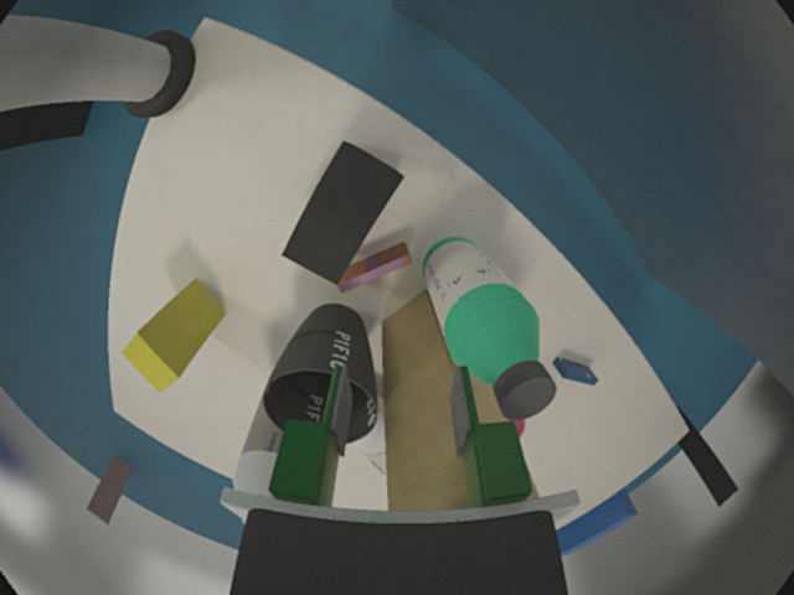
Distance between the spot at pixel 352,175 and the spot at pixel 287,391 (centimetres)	18.8
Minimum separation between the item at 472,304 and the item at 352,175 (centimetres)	6.3
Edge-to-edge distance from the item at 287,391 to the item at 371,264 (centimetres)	2.4
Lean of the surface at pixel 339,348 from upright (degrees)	4
